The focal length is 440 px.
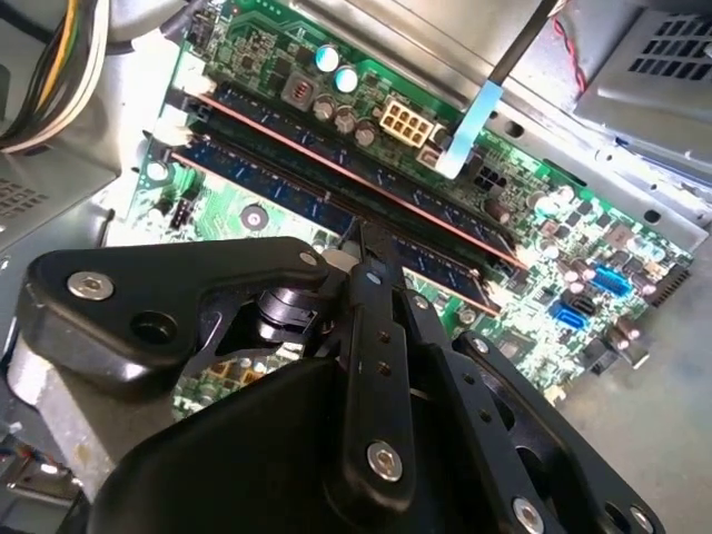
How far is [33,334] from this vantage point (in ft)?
0.209

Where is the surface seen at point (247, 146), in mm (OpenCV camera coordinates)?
(-43, -48, 175)

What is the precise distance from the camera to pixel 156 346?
6.5cm

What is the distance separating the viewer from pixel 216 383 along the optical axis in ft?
0.781

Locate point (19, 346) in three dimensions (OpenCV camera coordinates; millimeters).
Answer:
(-51, 12, 66)

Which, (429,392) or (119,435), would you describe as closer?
(119,435)

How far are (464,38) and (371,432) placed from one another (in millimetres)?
166

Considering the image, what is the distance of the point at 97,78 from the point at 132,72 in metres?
0.014

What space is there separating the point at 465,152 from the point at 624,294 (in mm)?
117

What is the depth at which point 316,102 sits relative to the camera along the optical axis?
6.30 inches

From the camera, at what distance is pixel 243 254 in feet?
0.312

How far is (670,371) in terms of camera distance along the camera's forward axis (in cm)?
20.2

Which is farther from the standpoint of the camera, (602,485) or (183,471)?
(602,485)

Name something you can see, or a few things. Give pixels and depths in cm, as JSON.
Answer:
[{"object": "ram", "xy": [445, 224], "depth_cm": 16.1}]

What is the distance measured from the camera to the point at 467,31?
17.5cm

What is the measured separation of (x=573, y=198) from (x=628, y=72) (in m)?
0.053

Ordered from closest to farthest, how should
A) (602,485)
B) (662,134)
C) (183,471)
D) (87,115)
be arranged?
(183,471) < (602,485) < (662,134) < (87,115)

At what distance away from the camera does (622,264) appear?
0.684 feet
